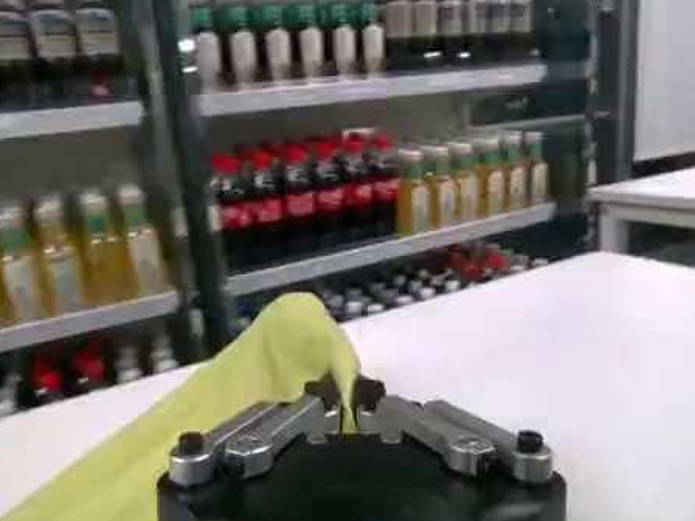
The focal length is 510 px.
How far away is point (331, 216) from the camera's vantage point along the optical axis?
1111 mm

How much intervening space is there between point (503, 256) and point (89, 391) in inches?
43.32

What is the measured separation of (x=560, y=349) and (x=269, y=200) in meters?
0.698

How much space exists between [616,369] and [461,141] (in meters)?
0.965

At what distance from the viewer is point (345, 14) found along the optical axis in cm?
108.4

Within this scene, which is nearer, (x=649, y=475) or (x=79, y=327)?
(x=649, y=475)

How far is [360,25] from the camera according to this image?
3.635 ft

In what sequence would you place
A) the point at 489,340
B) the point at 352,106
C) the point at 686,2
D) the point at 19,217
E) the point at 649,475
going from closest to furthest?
the point at 649,475 < the point at 489,340 < the point at 19,217 < the point at 352,106 < the point at 686,2

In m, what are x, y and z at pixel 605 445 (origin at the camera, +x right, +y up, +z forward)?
(0.166, -0.120, 0.340)

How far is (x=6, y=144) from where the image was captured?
104.3cm

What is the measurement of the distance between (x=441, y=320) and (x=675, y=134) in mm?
2581

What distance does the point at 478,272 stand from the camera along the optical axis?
1289 millimetres

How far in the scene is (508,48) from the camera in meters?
1.307

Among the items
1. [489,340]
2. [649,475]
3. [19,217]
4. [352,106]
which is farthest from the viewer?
[352,106]

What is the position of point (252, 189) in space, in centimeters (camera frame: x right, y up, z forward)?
(-19.4, 14.2, 102.4)

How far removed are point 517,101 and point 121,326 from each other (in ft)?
3.981

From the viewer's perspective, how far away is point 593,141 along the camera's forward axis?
4.149 feet

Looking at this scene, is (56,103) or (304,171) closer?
(56,103)

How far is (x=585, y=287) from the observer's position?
0.622 m

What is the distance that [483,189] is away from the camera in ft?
4.212

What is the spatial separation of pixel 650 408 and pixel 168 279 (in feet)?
2.654

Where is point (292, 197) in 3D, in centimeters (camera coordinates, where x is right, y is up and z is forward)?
(-11.6, 13.0, 106.1)

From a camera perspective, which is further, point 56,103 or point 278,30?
point 278,30
